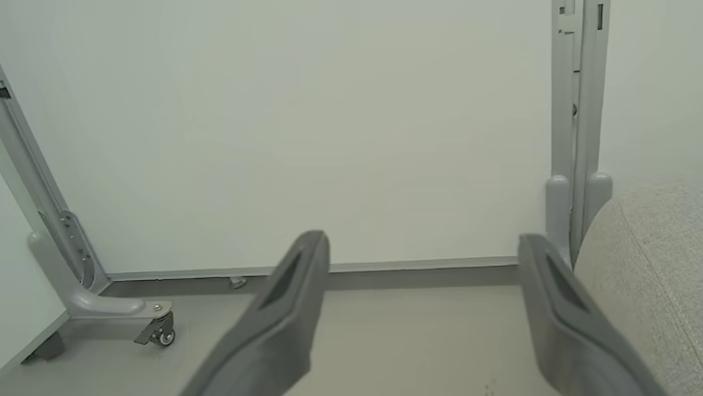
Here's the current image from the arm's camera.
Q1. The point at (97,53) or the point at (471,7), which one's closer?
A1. point at (471,7)

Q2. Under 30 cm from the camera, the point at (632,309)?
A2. no

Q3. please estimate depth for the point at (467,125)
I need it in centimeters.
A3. 76.5

